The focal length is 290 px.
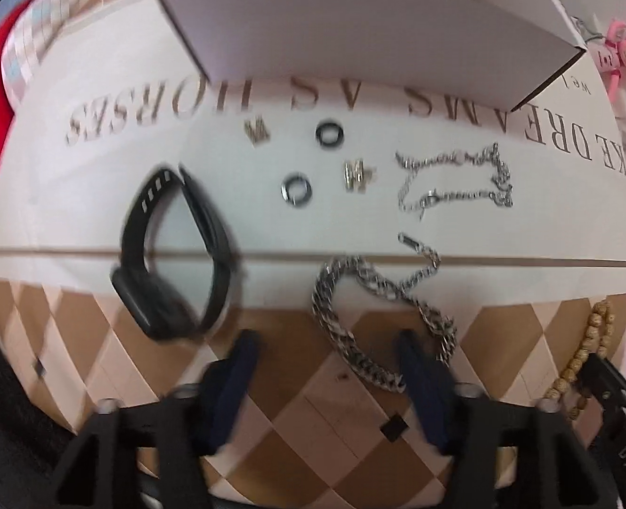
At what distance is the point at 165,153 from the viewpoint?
0.13m

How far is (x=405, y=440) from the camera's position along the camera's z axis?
12.0cm

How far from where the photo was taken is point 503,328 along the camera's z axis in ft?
0.40

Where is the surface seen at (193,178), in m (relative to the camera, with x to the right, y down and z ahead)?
(-0.059, -0.037, 0.131)

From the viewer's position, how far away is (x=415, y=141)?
0.423 feet

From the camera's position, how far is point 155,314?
0.11 meters

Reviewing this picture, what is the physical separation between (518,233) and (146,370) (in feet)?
0.69

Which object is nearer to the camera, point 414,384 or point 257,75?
point 414,384

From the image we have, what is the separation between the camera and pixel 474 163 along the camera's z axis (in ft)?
0.42

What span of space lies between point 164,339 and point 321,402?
7.7 centimetres

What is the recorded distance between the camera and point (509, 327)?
122 millimetres

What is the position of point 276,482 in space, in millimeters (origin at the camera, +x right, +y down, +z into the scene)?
(-21, 123, 120)

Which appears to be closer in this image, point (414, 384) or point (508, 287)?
point (414, 384)

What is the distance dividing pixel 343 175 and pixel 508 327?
11.4 cm

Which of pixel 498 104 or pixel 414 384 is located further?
pixel 498 104

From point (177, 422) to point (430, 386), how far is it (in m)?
0.08

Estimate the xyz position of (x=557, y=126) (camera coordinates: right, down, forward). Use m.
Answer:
(0.163, -0.088, 0.127)

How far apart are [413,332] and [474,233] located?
57mm

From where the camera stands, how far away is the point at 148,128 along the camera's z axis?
13.4 centimetres

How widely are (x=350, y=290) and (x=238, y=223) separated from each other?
0.193ft

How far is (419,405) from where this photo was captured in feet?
0.27
